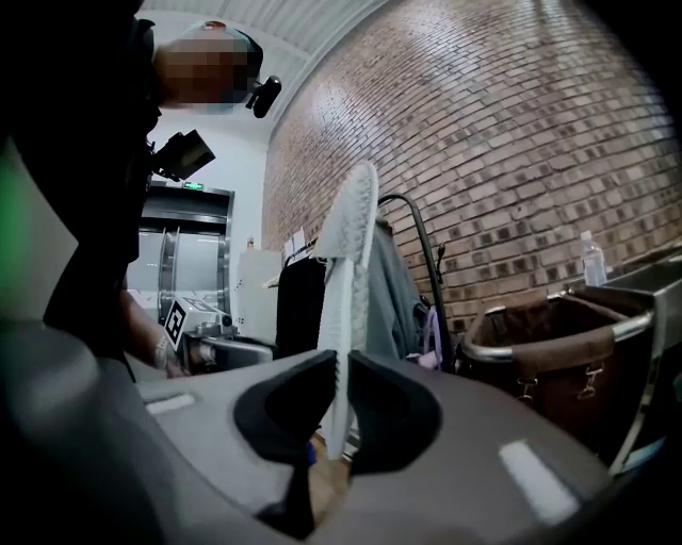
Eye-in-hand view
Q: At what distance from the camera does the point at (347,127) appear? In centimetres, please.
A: 103.1 centimetres.
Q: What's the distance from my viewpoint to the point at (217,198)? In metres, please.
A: 2.202 metres.
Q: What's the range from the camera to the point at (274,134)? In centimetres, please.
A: 270.8 centimetres.
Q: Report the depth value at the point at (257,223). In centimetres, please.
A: 255.8 centimetres.
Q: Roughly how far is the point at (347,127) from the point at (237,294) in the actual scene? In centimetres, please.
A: 208.8 centimetres.
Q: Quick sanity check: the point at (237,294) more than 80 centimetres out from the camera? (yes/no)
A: Yes.
